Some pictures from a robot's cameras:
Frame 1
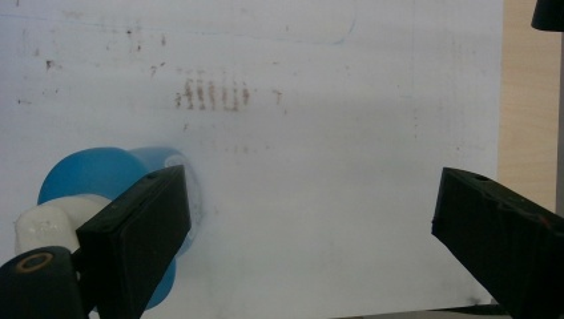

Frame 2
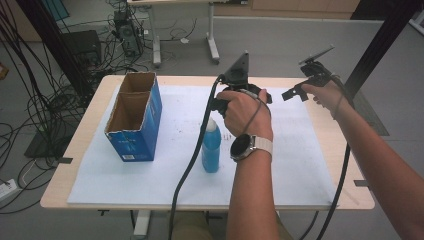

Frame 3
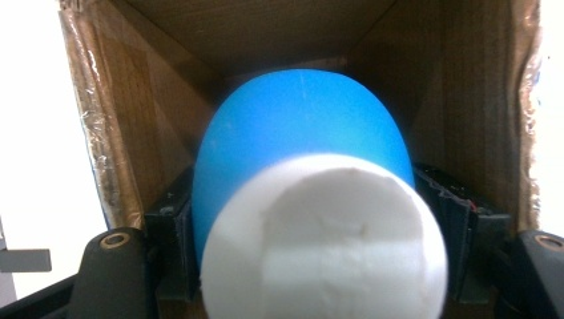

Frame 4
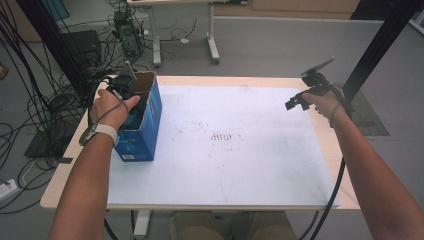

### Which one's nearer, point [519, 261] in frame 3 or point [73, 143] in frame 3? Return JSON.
{"estimate": "point [519, 261] in frame 3"}

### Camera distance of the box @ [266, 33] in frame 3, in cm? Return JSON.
{"estimate_cm": 11.1}

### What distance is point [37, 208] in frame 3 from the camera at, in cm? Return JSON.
{"estimate_cm": 25.2}

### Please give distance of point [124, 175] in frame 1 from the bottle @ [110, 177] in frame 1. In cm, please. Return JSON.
{"estimate_cm": 0.5}

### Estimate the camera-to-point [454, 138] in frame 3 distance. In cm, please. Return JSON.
{"estimate_cm": 8.8}

